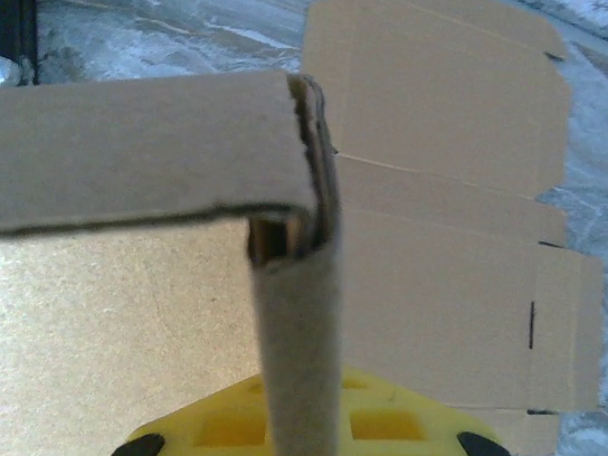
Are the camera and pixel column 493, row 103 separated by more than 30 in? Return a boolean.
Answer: False
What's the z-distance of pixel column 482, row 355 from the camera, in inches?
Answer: 14.1 in.
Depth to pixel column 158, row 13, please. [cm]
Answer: 30.2 cm.
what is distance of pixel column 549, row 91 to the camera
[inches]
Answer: 16.1 in.
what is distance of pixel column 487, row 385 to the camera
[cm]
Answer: 35.8 cm.
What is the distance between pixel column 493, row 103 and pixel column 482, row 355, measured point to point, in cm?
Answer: 22.0 cm.
